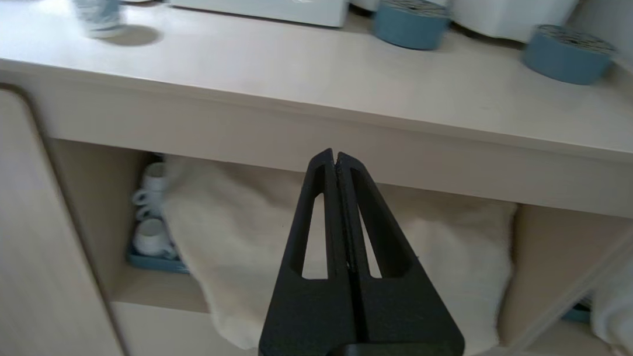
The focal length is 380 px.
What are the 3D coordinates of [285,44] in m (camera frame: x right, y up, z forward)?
(-0.044, 0.190, 0.543)

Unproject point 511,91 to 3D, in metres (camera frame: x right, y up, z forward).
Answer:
(0.269, 0.119, 0.536)

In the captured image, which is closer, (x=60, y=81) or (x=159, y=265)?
(x=60, y=81)

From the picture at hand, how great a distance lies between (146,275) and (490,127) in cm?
69.1

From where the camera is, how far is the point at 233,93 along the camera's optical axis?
416mm

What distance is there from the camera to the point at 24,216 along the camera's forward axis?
54.4 centimetres

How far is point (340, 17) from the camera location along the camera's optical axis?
0.608 m

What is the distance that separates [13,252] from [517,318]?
0.924 metres

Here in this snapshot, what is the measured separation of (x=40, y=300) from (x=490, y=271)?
34.32 inches

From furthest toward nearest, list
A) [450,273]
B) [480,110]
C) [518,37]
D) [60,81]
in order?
[450,273], [518,37], [480,110], [60,81]

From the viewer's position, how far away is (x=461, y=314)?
0.772 metres

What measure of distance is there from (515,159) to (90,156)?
1.981 feet

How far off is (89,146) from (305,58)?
35.9 centimetres

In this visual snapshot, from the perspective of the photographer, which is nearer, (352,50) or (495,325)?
(352,50)

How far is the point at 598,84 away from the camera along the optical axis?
0.612 meters

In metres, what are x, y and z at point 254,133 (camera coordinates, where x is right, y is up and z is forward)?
(-0.074, 0.053, 0.453)

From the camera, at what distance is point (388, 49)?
23.17 inches

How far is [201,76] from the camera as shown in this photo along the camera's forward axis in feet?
1.410

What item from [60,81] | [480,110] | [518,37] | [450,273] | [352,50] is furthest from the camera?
[450,273]

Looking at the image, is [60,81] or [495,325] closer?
[60,81]

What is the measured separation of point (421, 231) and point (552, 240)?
0.231 m

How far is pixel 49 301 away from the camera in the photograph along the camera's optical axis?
699mm

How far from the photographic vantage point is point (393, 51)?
1.925ft
